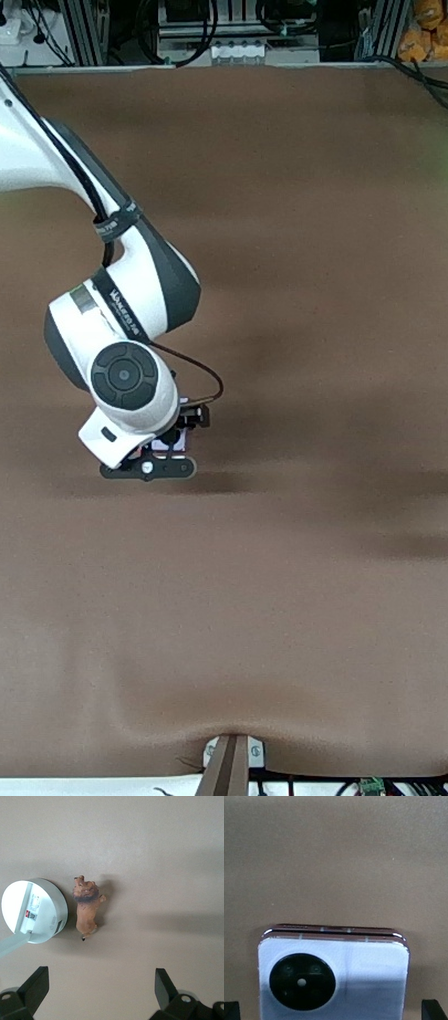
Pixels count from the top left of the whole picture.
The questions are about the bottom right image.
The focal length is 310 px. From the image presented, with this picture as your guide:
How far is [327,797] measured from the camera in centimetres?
13.7

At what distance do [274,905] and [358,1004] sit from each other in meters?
0.06

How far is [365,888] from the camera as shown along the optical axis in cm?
15.1

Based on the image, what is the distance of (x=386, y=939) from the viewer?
0.15m

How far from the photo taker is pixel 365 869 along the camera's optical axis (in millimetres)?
147

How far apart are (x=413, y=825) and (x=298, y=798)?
0.178ft

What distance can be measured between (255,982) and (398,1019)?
7.8cm

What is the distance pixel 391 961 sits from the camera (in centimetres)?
14.6

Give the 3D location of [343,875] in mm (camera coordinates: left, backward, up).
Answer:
(-4, -149, 16)

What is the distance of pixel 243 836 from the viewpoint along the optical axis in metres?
0.14

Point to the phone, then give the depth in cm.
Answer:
[334,1014], 15.5 cm

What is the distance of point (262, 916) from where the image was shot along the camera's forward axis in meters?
0.16

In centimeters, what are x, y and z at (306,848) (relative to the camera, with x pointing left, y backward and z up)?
(1.4, -14.5, 2.8)

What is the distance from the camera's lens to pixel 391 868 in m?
0.15

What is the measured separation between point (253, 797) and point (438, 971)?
128mm
